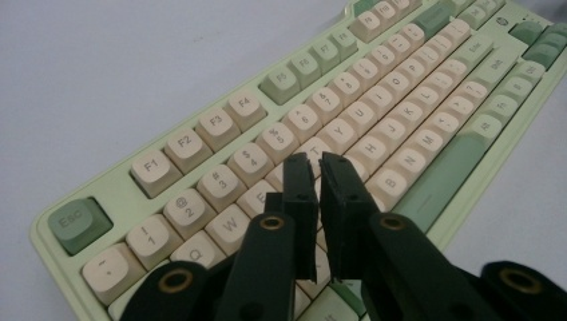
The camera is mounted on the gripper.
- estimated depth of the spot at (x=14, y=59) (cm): 22.1
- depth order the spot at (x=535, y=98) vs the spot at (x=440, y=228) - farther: spot at (x=535, y=98)
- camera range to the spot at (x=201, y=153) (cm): 14.4
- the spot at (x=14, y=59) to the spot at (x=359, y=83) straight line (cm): 25.8
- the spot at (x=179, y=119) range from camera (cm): 19.7
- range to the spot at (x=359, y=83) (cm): 17.6
